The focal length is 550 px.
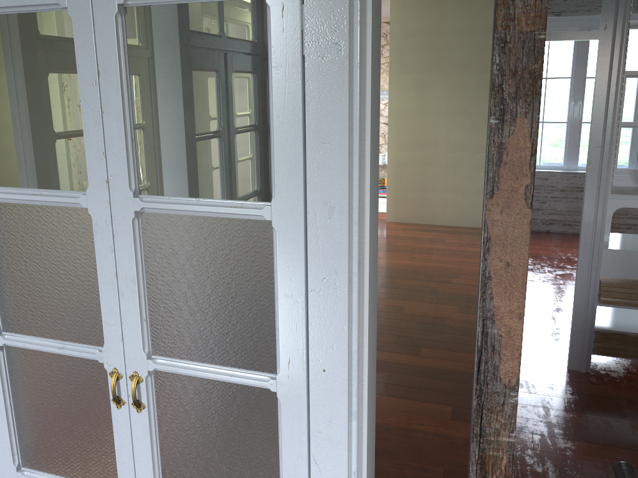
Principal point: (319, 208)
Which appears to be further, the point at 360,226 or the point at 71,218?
the point at 71,218

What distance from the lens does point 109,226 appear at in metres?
1.39

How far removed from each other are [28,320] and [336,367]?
0.91 m

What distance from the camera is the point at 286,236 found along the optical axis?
1.25 m

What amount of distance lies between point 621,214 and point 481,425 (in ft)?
22.7

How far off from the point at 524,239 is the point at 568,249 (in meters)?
6.15

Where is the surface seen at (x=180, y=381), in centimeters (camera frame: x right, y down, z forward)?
(-36, 46, 145)

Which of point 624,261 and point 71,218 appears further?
point 624,261

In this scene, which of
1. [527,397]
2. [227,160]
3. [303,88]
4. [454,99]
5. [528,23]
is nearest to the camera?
[528,23]

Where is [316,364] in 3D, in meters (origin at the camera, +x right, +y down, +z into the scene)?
(-0.01, 0.36, 1.28)

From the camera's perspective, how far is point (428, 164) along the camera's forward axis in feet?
24.5

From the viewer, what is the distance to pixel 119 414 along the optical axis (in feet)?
4.96

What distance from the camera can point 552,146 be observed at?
23.2 feet

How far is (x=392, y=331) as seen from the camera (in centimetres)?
431

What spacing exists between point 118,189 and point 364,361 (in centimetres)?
73

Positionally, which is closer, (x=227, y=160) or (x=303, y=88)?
(x=303, y=88)

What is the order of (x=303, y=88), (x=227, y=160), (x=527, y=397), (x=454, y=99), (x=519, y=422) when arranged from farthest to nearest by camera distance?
(x=454, y=99), (x=527, y=397), (x=519, y=422), (x=227, y=160), (x=303, y=88)

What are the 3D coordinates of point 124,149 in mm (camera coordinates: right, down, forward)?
(-467, -142, 1328)

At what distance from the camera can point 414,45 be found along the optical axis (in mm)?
7195

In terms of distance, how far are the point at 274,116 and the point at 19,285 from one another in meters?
0.92

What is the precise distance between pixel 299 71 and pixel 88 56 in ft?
1.74

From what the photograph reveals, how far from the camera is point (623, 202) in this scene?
358 cm

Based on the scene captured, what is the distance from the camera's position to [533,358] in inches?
152
